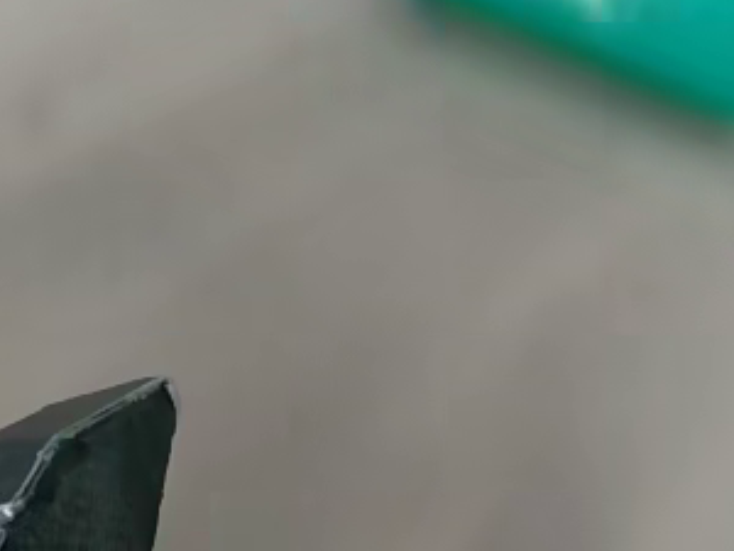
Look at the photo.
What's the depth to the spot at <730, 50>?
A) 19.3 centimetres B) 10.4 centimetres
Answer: A)
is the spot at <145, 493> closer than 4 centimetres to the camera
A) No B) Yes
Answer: A)
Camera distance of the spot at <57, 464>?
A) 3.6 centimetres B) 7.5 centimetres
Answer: B)
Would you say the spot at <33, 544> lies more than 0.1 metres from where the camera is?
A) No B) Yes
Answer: A)
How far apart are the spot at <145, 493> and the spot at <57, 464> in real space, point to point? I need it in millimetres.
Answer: 19 millimetres.
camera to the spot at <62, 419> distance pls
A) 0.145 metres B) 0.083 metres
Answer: B)
